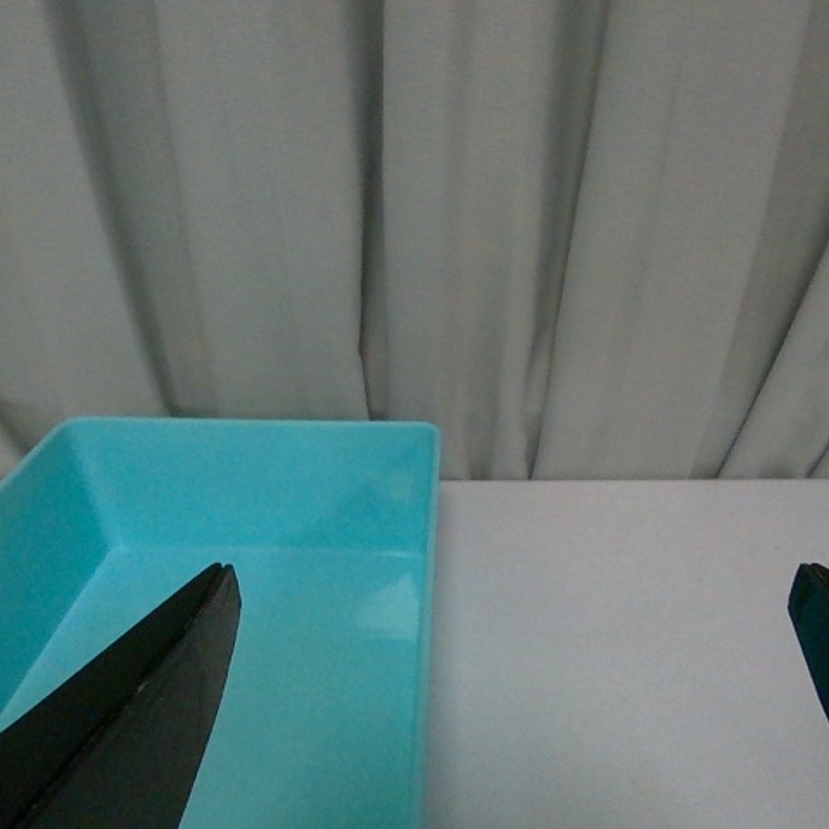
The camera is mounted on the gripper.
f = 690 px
1. Let me know the depth of the turquoise bin near (118, 508). Use mm. Roughly is fine. Reply in plain English.
Its depth is about 468 millimeters.
2. The turquoise bin near (118, 508) on the left side of the tool?
Yep.
